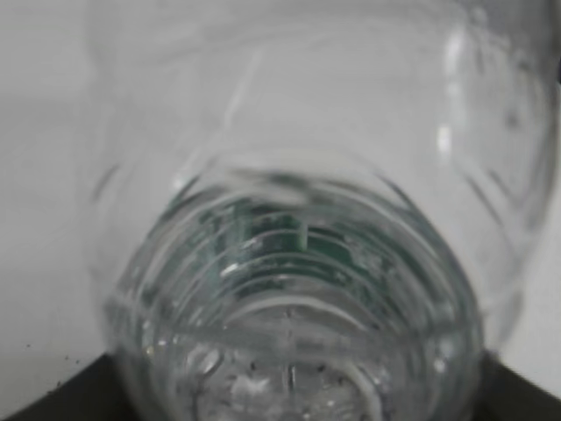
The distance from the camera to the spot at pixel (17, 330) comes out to 159 millimetres.
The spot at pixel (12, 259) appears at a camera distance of 183 millimetres.
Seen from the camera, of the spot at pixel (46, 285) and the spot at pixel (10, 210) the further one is the spot at pixel (10, 210).
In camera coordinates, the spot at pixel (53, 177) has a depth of 224 millimetres.
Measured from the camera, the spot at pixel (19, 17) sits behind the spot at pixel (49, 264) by 191 millimetres.
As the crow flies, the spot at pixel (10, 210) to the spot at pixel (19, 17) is 251 millimetres.
